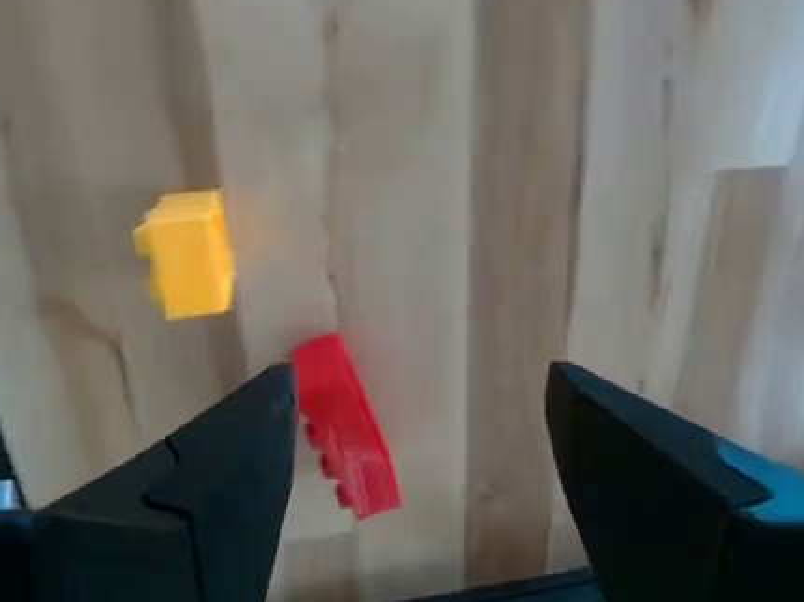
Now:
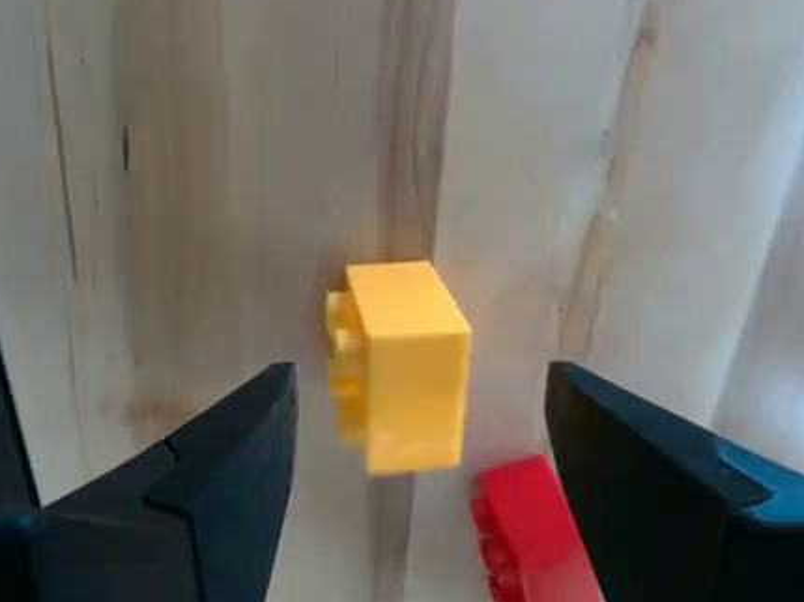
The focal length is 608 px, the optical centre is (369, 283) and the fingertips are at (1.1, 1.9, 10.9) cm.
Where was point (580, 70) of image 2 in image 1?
[292, 52]
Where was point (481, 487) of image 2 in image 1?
[293, 356]
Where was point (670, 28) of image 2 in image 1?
[349, 17]
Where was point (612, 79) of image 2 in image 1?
[316, 56]
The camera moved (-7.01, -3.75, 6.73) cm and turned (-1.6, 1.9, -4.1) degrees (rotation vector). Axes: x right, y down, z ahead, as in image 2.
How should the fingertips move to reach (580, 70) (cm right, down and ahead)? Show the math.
Match in image 1: (292, 52)
Lens distortion: small
Corrected for the turn = (292, 52) rotated by (1.6, -1.9, 4.1) degrees = (288, 26)
Disparity in x = 288 - 580 = -292 px
Pixels from centre = 288 - 369 = -81 px
Depth = (focal length * move right - pixels from centre * move ahead) / disparity = (608 * (-7.01) - (-81) * 6.73) / (-292) = (-4262.08 - (-545.13)) / (-292) = -3716.95 / (-292) = 12.7 cm
Right of the camera = (x - centre x) * depth / focal length = (580 - 369) * 12.7 / 608 = 4.4 cm
Down from the camera = (y - centre y) * depth / focal length = (70 - 283) * 12.7 / 608 = -4.4 cm
Offset = (right, down, depth) - fingertips = (4.4, -4.4, 12.7) - (1.1, 1.9, 10.9) = (3.3, -6.3, 1.8) cm
Would the fingertips close on that exact spot? no
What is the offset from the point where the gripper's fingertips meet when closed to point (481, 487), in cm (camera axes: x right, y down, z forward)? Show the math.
Match in image 1: (293, 356)
Lens distortion: small
Corrected for the turn = (293, 356) rotated by (1.6, -1.9, 4.1) degrees = (268, 333)
Disparity in x = 268 - 481 = -213 px
Pixels from centre = 268 - 369 = -101 px
Depth = (focal length * move right - pixels from centre * move ahead) / disparity = (608 * (-7.01) - (-101) * 6.73) / (-213) = (-4262.08 - (-679.73)) / (-213) = -3582.35 / (-213) = 16.8 cm
Right of the camera = (x - centre x) * depth / focal length = (481 - 369) * 16.8 / 608 = 3.1 cm
Down from the camera = (y - centre y) * depth / focal length = (487 - 283) * 16.8 / 608 = 5.6 cm
Offset = (right, down, depth) - fingertips = (3.1, 5.6, 16.8) - (1.1, 1.9, 10.9) = (2.0, 3.7, 5.9) cm
Would the fingertips close on that exact spot? no
